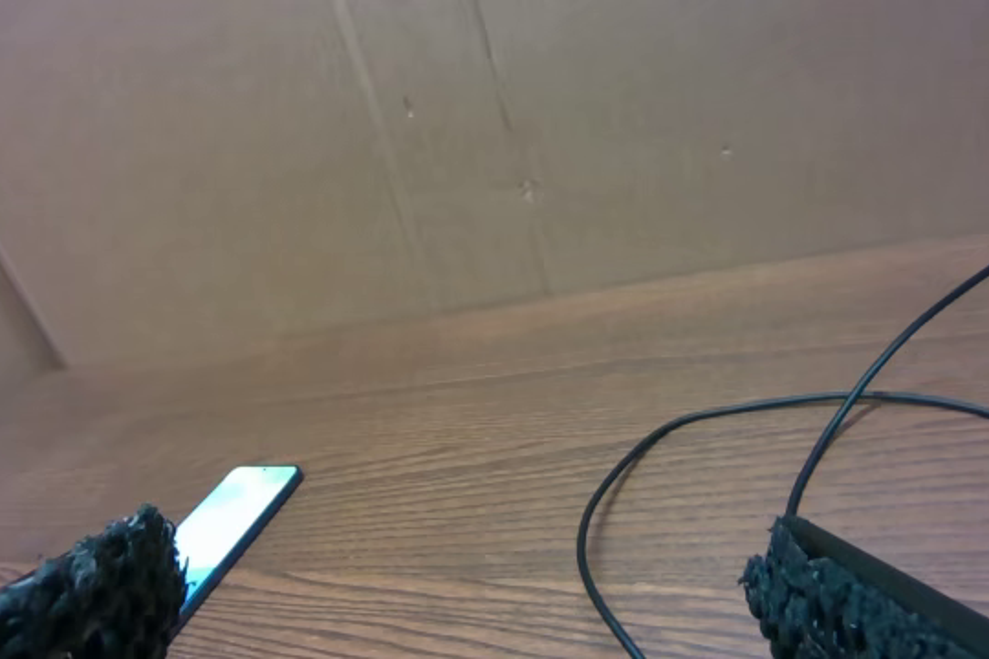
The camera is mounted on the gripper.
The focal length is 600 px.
After a 40 cm push forward along its pointing axis, is the end effector still shy of the phone seen at (222, 524)? no
sideways offset the phone seen at (222, 524) vs gripper 19.1 cm left
